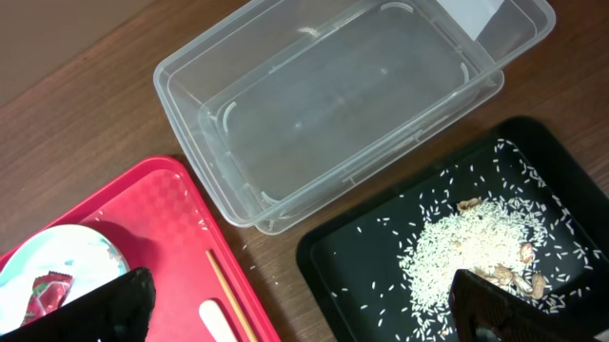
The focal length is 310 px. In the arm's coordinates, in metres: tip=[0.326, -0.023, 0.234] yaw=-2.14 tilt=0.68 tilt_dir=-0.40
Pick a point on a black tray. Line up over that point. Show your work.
Black tray: at (345, 256)
Spot straight below the gripper: (334, 257)
Error right in the image ≈ 0.012 m
Error up in the image ≈ 0.000 m
Image right, in the arm's axes = (cos(yaw), sin(yaw)) = (cos(-2.14), sin(-2.14)) = (-0.539, -0.842)
Image up, in the arm's axes = (-sin(yaw), cos(yaw)) = (0.842, -0.539)
Move = error right · image right + error up · image up = 0.012 · (-0.539, -0.842) + 0.000 · (0.842, -0.539) = (-0.006, -0.010) m
New position = tip + move = (0.326, -0.023) + (-0.006, -0.010) = (0.320, -0.033) m
Distance to move = √((-0.006)² + (-0.010)²) = 0.012 m
Lined up before moving (within 0.02 m)? 0.012 < 0.02, so yes
